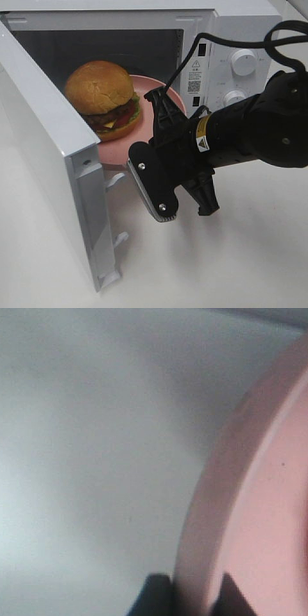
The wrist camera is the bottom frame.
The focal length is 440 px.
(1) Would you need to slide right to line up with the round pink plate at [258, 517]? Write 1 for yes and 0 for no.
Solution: 1
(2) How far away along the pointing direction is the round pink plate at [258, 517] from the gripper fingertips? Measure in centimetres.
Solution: The round pink plate at [258, 517]: 2.7 centimetres.
